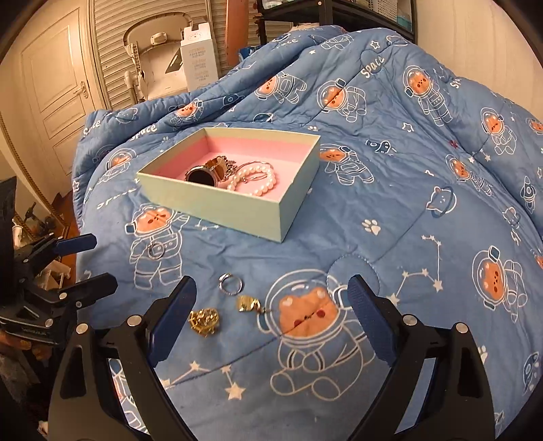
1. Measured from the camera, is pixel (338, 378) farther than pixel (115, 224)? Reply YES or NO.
NO.
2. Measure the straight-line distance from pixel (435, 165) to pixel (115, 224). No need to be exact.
About 511 millimeters.
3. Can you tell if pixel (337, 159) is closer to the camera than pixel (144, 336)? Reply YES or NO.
NO.
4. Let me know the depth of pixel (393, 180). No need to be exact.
About 255 millimeters.
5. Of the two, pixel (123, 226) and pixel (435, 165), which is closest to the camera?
Pixel (123, 226).
